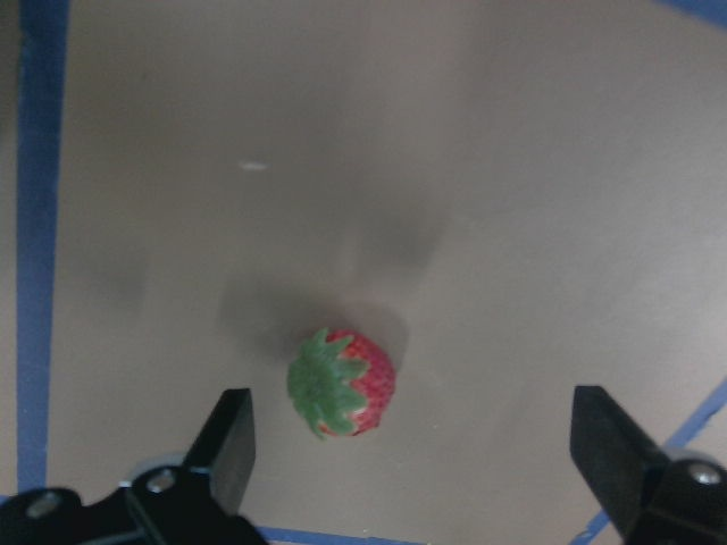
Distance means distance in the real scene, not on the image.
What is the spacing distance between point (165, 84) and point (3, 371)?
111mm

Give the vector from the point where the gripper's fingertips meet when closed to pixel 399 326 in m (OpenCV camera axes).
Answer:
(-0.003, -0.021, 0.012)

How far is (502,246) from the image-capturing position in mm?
158

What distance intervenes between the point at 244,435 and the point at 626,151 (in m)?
0.127

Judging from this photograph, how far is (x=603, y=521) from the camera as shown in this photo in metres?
0.244

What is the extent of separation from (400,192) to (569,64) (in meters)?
0.053

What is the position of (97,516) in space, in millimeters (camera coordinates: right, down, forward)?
(-51, 45, 98)

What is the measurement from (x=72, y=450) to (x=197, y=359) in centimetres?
6.5

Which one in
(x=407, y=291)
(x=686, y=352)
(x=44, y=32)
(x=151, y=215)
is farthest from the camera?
(x=686, y=352)

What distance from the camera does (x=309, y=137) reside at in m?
0.136

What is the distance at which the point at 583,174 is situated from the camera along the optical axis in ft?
0.484

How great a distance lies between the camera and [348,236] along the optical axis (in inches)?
5.98

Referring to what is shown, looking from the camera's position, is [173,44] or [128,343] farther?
[128,343]

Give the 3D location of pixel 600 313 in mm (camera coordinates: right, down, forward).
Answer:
(75, 14, 176)

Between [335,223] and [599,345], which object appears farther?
[599,345]

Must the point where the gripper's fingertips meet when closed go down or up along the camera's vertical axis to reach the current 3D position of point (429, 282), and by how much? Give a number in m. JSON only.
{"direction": "up", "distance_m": 0.035}

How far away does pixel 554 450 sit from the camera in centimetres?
21.3

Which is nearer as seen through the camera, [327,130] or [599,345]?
[327,130]

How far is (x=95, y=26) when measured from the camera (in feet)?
0.384

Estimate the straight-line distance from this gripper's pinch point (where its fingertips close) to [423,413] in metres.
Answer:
0.039

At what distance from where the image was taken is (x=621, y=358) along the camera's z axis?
18.8 centimetres

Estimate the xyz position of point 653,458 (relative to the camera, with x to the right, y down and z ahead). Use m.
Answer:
(0.057, 0.038, 0.107)

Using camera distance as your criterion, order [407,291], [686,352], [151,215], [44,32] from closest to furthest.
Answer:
[44,32]
[151,215]
[407,291]
[686,352]

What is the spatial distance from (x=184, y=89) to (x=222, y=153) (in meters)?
0.018

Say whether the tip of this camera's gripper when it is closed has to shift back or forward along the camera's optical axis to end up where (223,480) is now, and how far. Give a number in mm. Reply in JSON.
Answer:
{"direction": "back", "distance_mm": 41}

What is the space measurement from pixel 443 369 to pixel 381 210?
0.066 metres

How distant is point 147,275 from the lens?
15.3 cm
